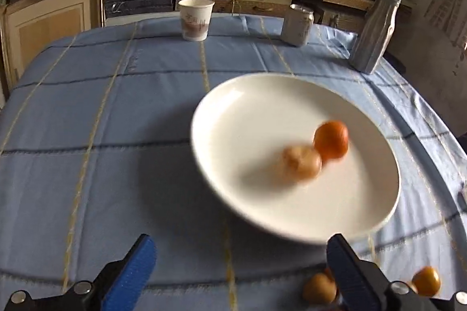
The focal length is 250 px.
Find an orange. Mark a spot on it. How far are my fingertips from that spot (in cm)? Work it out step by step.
Where the fingertips would meet: pixel (240, 237), depth: about 13.1 cm
Orange: pixel (331, 140), depth: about 26.4 cm
Ahead = object depth - fingertip depth = 26.4 - 13.1 = 13.3 cm
Right of the fingertips: about 10.2 cm
Down from the fingertips: about -7.2 cm
Total distance = sqrt(ahead^2 + right^2 + down^2) = sqrt(13.3^2 + 10.2^2 + (-7.2)^2) = 18.2 cm
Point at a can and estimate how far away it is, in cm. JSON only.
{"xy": [297, 25], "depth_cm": 46.4}
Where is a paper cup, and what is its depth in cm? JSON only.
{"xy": [196, 19], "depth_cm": 41.9}
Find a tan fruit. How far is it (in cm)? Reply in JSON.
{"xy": [301, 163], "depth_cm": 24.0}
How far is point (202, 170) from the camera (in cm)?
22.1
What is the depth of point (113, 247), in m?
0.203
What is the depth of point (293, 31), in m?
0.479
